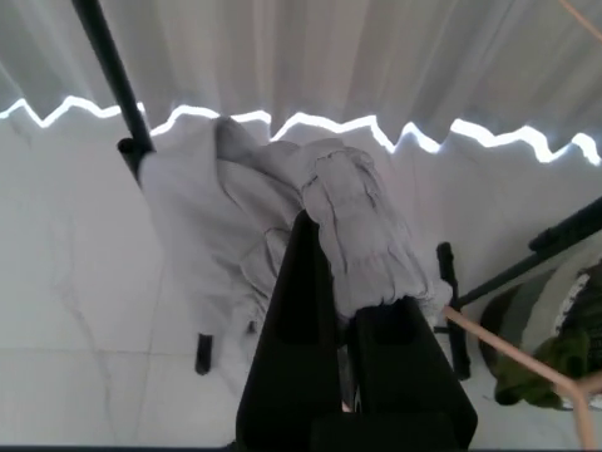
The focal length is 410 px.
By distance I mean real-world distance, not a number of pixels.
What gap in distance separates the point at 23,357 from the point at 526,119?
5.803 ft

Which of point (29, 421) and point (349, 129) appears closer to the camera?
point (29, 421)

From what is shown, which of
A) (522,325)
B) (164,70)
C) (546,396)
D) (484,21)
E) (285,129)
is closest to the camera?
(546,396)

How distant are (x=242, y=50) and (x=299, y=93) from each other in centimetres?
24.5

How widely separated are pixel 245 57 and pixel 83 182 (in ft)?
2.15

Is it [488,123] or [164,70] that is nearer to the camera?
[164,70]

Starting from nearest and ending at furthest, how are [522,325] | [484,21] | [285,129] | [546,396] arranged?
[546,396], [522,325], [484,21], [285,129]

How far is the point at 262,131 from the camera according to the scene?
1439mm

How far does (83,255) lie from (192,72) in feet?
2.16

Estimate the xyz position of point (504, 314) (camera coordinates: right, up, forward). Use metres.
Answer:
(0.538, -0.234, 1.077)

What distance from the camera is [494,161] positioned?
1.51m

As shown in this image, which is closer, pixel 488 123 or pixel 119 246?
pixel 119 246

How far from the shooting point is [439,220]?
4.518 ft

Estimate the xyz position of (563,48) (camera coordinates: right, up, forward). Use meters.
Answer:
(0.757, 0.512, 1.178)

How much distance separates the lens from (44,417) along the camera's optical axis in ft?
3.34

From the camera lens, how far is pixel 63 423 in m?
1.02

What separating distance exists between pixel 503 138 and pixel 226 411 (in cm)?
134.3

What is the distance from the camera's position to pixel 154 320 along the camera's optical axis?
1.15 metres

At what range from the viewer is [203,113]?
4.708 feet

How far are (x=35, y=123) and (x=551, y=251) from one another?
1565 mm

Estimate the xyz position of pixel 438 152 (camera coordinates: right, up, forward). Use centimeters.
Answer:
(50.3, 26.8, 149.8)

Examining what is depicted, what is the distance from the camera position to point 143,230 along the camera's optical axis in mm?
1253

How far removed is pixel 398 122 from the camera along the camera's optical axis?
1.41 m
